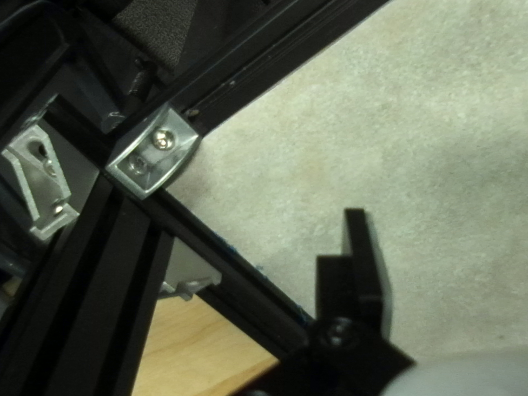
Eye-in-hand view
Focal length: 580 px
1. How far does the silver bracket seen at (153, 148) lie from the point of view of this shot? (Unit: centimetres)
Roughly 22.6 cm from the viewpoint.
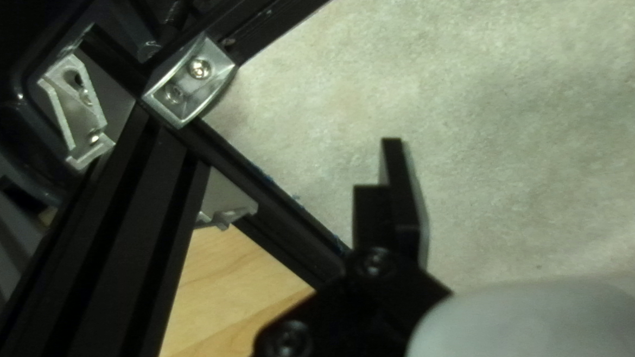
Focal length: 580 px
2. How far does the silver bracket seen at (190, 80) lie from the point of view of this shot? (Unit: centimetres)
Roughly 22.6 cm from the viewpoint.
